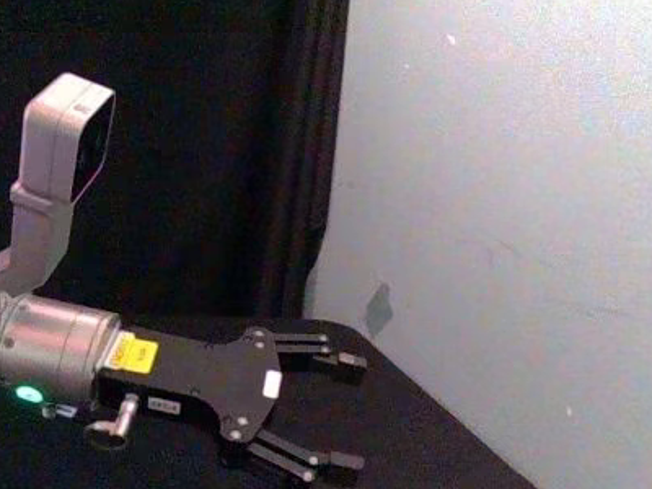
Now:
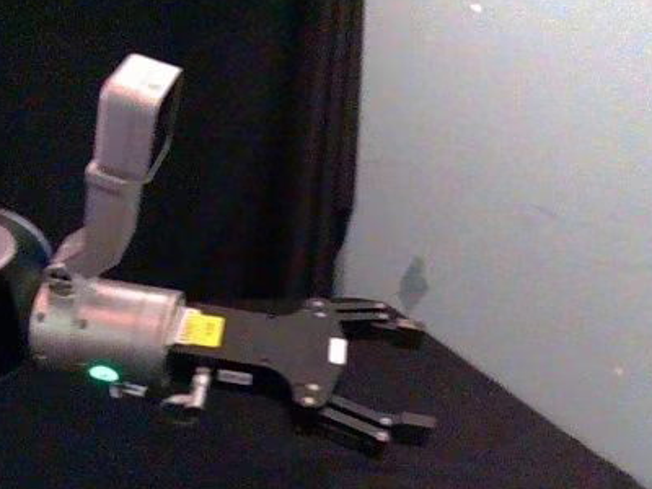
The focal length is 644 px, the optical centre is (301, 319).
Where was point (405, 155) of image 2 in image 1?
[376, 181]
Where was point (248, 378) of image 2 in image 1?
[177, 408]
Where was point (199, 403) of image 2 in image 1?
[123, 431]
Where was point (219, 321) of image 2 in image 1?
[152, 347]
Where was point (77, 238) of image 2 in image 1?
[5, 256]
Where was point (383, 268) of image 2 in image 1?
[351, 292]
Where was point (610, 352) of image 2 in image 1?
[562, 393]
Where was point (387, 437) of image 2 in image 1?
[312, 477]
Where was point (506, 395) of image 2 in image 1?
[460, 428]
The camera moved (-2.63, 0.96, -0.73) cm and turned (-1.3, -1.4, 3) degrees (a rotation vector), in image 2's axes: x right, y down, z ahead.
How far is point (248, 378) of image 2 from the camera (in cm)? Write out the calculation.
Same point in image 1: (177, 408)
Lens distortion: small
Corrected for the turn = (177, 408) rotated by (1.3, 1.4, -3) degrees = (198, 399)
Disparity in x = 198 - 248 = -50 px
Pixels from centre = 198 - 301 = -103 px
Depth = (focal length * move right - pixels from centre * move ahead) / disparity = (644 * (-2.63) - (-103) * (-0.73)) / (-50) = (-1693.72 - 75.19) / (-50) = -1768.91 / (-50) = 35.4 cm
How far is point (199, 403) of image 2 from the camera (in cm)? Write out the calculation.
Same point in image 1: (123, 431)
Lens distortion: small
Corrected for the turn = (123, 431) rotated by (1.3, 1.4, -3) degrees = (146, 424)
Disparity in x = 146 - 199 = -53 px
Pixels from centre = 146 - 301 = -155 px
Depth = (focal length * move right - pixels from centre * move ahead) / disparity = (644 * (-2.63) - (-155) * (-0.73)) / (-53) = (-1693.72 - 113.15) / (-53) = -1806.87 / (-53) = 34.1 cm
